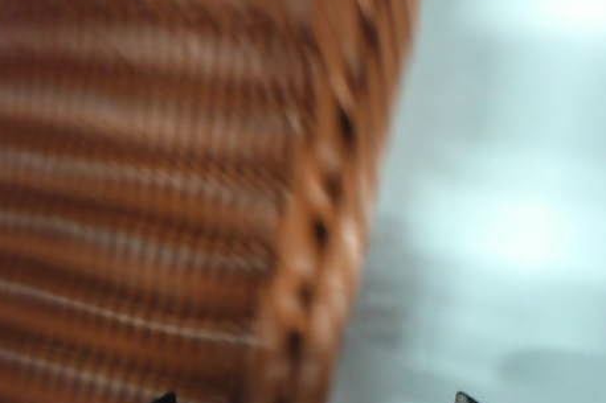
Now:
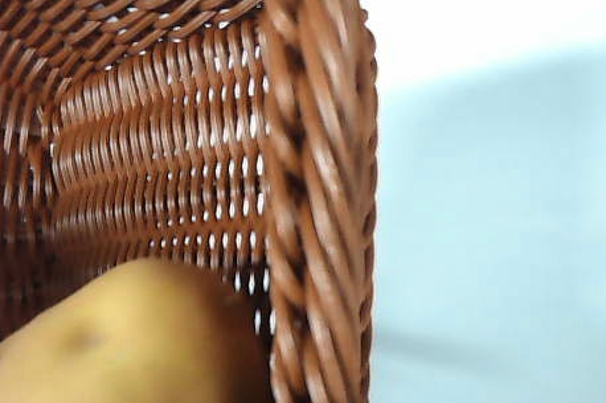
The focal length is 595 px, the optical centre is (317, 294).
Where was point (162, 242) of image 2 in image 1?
out of view
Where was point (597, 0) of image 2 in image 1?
out of view
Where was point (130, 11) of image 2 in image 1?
out of view
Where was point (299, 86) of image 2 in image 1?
moved
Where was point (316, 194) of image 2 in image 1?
moved
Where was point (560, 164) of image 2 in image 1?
out of view
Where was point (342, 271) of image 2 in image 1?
moved
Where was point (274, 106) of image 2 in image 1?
moved
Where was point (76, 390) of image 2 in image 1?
out of view
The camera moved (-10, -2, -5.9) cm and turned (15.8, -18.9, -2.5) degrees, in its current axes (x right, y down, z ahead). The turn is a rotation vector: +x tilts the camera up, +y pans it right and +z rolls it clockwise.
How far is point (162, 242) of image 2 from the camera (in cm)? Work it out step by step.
Match in image 1: out of view, so can't triangulate
Depth ≈ 20.0 cm
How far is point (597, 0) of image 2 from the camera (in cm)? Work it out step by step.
Match in image 1: out of view, so can't triangulate
Depth ≈ 31.4 cm
